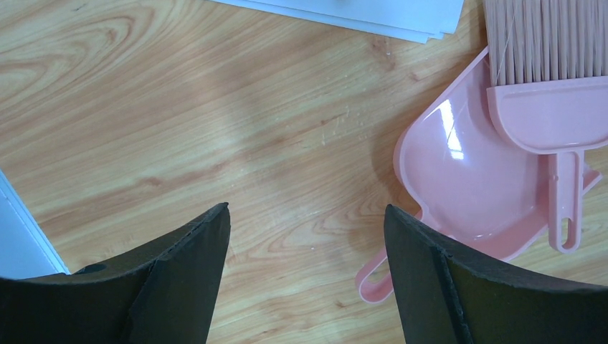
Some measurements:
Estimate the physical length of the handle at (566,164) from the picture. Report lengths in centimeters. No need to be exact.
8 cm.
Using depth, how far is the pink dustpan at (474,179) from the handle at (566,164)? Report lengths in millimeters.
63 mm.
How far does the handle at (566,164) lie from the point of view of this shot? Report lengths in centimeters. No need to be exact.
23 cm.
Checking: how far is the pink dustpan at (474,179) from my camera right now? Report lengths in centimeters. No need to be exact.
25 cm.
